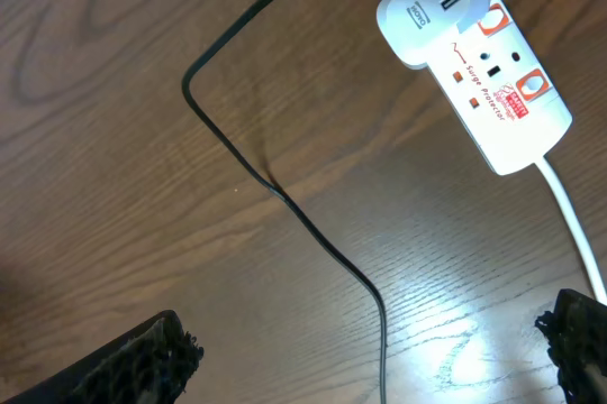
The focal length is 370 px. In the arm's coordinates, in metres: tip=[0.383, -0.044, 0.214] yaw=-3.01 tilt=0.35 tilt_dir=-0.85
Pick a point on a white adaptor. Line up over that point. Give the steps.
White adaptor: pixel (438, 39)
Spot straight below the gripper: (409, 205)
Error right in the picture: about 0.020 m
Error up in the picture: about 0.116 m
Picture right, in the arm's axes = (cos(yaw), sin(yaw)) = (cos(-3.01), sin(-3.01)) = (-0.991, -0.131)
Picture up, in the arm's axes = (-sin(yaw), cos(yaw)) = (0.131, -0.991)
Move = error right * picture right + error up * picture up = 0.020 * (-0.991, -0.131) + 0.116 * (0.131, -0.991) = (-0.005, -0.118) m
Target = tip + move = (0.383, -0.044) + (-0.005, -0.118) = (0.378, -0.162) m
Distance to move = sqrt((-0.005)^2 + (-0.118)^2) = 0.118 m
Lined up before moving (within 0.02 m)? 0.118 >= 0.02, so no
